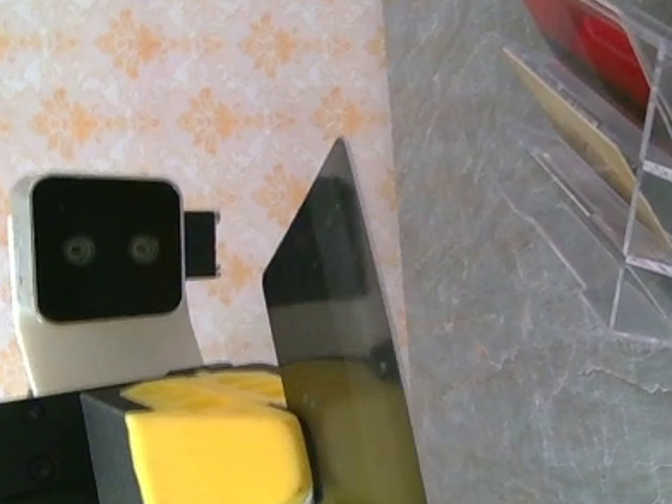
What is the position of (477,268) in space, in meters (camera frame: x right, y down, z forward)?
(0.094, 0.011, 0.441)

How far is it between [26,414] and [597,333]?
240mm

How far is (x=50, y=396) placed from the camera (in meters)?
0.180

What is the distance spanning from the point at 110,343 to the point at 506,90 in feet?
0.882

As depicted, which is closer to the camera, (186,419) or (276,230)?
(186,419)

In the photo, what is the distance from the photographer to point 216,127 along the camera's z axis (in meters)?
0.650

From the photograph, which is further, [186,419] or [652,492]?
[652,492]

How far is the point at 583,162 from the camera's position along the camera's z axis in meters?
0.307

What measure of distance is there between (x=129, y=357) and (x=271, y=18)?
51.9cm

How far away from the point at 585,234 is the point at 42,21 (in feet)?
1.708

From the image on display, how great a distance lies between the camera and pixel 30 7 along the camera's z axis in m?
0.620

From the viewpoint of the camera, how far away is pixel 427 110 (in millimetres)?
512

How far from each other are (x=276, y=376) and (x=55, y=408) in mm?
58

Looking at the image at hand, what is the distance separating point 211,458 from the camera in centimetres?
13.2

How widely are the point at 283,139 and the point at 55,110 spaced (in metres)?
0.199

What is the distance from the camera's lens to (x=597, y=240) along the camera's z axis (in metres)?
0.300

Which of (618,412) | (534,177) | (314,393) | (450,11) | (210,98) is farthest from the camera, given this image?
(210,98)

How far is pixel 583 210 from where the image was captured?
0.310 m

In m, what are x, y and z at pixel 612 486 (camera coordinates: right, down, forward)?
(0.131, 0.111, 0.300)

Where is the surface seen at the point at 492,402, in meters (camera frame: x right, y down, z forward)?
(0.104, 0.099, 0.431)

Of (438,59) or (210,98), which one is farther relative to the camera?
(210,98)

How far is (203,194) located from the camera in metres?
0.647

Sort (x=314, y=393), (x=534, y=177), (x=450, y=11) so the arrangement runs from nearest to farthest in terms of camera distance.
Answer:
(x=314, y=393) < (x=534, y=177) < (x=450, y=11)
